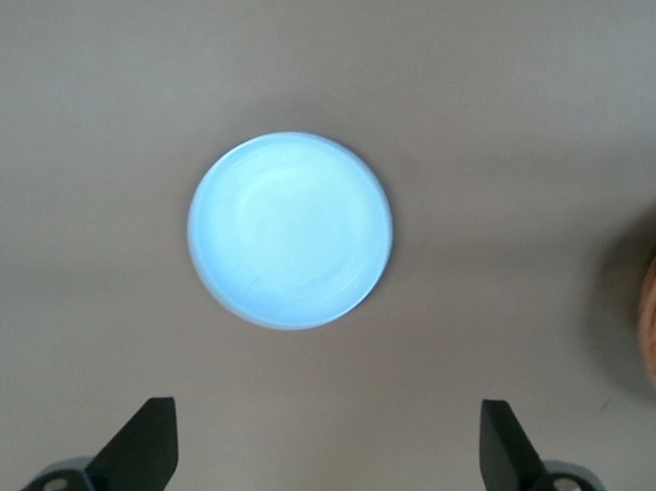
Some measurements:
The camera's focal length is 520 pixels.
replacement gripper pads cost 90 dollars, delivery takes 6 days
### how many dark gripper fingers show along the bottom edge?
two fingers

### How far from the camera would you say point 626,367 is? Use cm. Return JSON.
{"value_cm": 55.9}

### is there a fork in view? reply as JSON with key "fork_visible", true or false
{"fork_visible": false}

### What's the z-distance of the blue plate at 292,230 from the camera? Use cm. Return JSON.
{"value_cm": 53.9}

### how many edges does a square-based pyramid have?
eight edges

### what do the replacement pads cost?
The replacement pads cost 90 dollars.

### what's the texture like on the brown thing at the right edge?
It has a ridged, woven-looking texture.

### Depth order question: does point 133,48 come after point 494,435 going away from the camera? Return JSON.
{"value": true}

